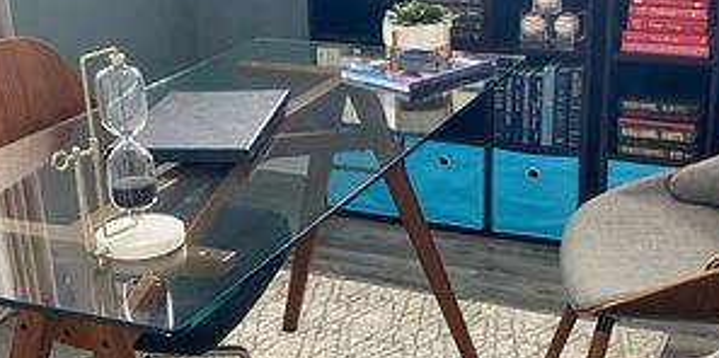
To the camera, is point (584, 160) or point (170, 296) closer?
point (170, 296)

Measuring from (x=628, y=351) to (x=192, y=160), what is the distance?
1.25 meters

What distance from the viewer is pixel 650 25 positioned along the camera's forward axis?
3.07 metres

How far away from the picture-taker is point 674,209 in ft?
7.79

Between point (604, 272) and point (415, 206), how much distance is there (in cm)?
56

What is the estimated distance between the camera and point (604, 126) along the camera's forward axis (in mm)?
3189

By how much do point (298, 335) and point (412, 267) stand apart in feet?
1.72

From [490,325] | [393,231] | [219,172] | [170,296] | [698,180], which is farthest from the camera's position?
[393,231]

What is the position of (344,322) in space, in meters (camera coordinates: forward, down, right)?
(2.90, 0.37, -0.04)

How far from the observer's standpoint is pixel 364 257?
3.33 meters

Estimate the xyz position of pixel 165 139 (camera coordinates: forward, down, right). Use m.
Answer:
(2.02, -0.07, -0.34)

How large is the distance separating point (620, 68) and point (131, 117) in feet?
6.23

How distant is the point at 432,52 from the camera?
245cm

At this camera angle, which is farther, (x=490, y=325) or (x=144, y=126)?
(x=490, y=325)

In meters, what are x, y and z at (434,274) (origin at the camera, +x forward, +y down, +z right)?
(2.61, 0.22, 0.17)

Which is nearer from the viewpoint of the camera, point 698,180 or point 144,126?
point 144,126

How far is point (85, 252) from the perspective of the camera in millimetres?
1628

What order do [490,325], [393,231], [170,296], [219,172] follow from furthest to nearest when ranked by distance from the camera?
1. [393,231]
2. [490,325]
3. [219,172]
4. [170,296]

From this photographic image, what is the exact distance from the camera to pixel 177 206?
5.89 feet

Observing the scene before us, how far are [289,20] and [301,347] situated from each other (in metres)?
1.43

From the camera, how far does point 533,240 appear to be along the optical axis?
11.1ft

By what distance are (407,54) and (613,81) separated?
3.30ft

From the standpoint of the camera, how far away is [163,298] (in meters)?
1.49
